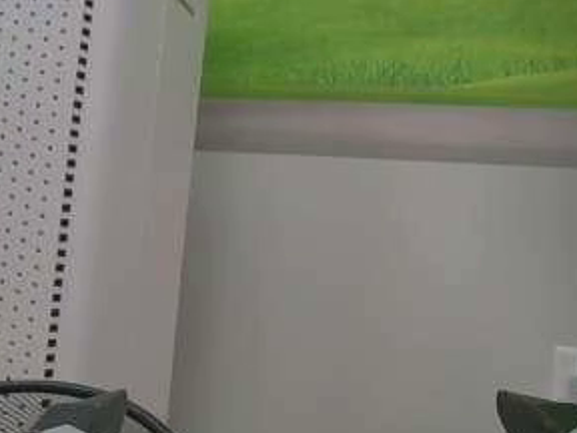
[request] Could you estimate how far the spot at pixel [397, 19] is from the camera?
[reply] 1189 millimetres.
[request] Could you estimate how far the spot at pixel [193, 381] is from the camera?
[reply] 1204 millimetres.
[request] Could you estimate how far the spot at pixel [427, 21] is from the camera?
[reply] 1179 millimetres.
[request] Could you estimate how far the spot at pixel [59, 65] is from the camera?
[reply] 727 millimetres.
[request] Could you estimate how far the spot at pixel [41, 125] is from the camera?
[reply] 724 millimetres.
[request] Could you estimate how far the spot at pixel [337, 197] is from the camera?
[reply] 1185 millimetres.
